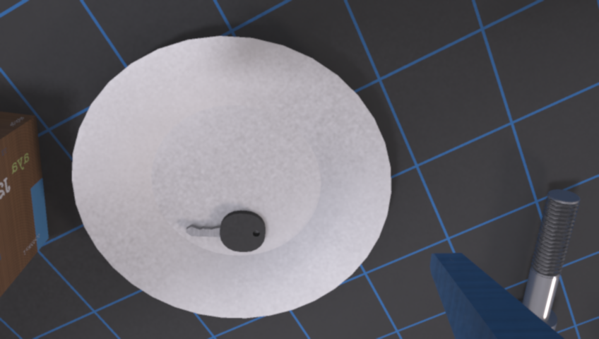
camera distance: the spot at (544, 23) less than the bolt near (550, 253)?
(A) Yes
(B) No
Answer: A
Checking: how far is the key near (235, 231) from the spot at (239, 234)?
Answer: 0.1in.
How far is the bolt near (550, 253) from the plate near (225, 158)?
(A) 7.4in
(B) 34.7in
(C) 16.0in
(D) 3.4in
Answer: A
